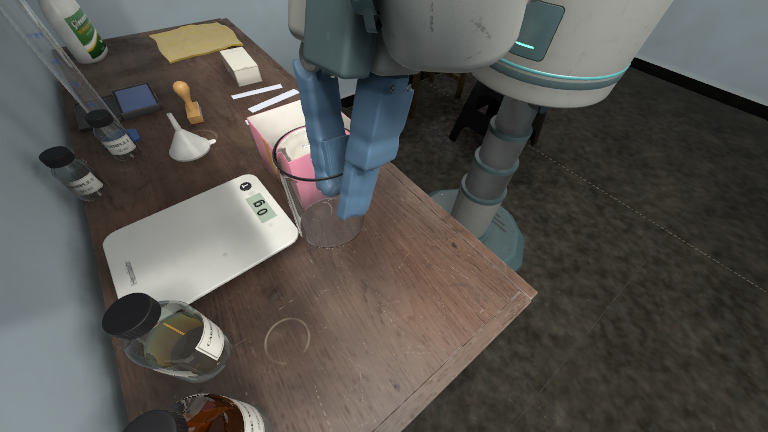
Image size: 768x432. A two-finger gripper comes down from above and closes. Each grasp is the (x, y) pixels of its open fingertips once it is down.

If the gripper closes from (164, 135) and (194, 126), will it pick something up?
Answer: Yes

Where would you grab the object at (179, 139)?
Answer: [[168, 135], [191, 128]]

